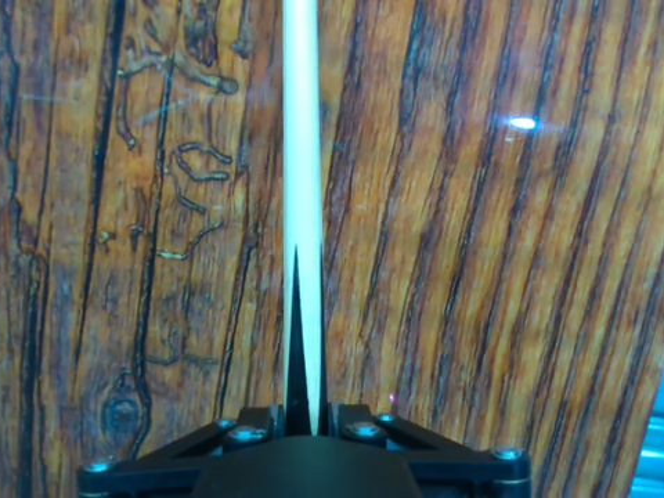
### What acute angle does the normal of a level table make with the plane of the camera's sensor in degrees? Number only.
73

